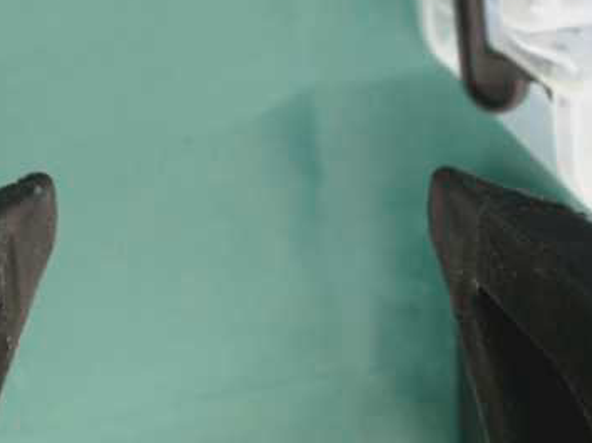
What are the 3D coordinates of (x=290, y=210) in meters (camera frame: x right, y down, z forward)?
(-0.002, -0.005, 0.442)

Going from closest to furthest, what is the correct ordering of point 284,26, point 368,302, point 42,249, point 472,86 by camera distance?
point 42,249, point 472,86, point 284,26, point 368,302

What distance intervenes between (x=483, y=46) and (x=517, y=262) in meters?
0.212

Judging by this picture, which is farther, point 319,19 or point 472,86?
point 319,19

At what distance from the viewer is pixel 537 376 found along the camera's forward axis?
13.8 cm

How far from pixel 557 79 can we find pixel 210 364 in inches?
9.27

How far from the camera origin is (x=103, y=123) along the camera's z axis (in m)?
0.414

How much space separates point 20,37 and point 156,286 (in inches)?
4.63

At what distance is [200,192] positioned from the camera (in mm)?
432

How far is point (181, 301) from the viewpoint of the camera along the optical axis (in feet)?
1.475

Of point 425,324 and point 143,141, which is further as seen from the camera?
point 425,324

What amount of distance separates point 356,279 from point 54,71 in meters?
0.155

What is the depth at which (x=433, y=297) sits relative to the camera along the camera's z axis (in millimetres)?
469

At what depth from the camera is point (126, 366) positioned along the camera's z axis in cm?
45.7

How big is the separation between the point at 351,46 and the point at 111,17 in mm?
94

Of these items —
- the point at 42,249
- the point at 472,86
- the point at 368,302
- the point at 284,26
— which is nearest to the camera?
the point at 42,249

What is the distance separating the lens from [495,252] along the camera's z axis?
126 mm

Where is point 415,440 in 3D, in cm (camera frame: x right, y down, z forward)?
(5.4, 9.9, 49.6)

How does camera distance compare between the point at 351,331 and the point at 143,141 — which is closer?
the point at 143,141

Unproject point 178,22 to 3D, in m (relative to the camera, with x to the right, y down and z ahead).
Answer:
(-0.045, -0.076, 0.404)

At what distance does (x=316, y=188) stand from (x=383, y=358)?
87 millimetres

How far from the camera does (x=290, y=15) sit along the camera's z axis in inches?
16.16

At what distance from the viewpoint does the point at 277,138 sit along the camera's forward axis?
429mm
